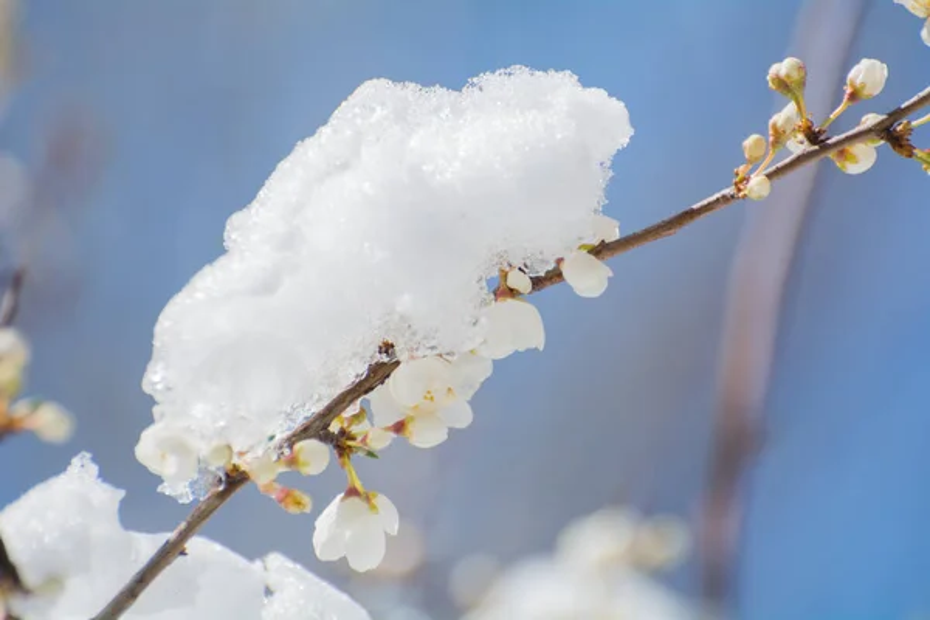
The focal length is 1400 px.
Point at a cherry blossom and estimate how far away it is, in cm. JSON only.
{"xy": [355, 530], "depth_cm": 23.5}
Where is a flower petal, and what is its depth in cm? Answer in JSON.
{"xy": [329, 533], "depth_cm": 23.6}
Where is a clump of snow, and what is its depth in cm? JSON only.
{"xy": [380, 244], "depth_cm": 21.9}
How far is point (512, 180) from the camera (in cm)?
22.3
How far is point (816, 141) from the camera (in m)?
0.239
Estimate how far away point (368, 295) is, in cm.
21.8
